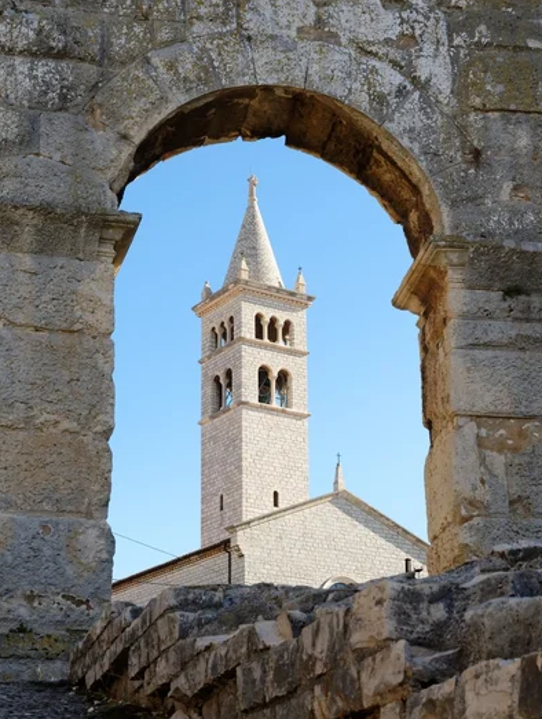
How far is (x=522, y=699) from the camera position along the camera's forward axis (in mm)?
2910

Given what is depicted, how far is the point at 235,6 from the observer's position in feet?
25.2

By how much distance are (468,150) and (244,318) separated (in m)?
60.1

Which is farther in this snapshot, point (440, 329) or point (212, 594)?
point (440, 329)

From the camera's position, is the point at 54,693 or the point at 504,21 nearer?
the point at 54,693

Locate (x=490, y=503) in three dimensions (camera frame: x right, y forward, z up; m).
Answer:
(1.13, 7.02, -0.75)

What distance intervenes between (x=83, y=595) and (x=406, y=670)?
3.44 m

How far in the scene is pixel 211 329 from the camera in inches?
2782

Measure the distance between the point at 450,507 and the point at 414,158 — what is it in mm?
1960

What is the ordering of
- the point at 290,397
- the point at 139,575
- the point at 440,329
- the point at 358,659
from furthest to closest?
the point at 290,397
the point at 139,575
the point at 440,329
the point at 358,659

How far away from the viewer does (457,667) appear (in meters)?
3.33

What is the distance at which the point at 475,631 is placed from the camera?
10.8 ft

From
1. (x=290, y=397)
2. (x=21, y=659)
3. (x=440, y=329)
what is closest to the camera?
(x=21, y=659)

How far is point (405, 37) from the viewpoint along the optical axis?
25.6 ft

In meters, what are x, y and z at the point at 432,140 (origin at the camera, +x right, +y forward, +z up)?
(0.91, 7.62, 1.23)

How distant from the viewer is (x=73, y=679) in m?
5.99

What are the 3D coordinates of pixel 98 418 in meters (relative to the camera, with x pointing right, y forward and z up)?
(-0.87, 6.82, -0.30)

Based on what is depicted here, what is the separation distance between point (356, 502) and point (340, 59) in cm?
3895

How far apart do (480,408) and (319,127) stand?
198 centimetres

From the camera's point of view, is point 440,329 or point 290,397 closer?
point 440,329

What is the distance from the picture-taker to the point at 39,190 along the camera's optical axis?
7.14 metres

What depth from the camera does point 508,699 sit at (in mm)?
2960

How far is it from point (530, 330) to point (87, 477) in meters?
2.52
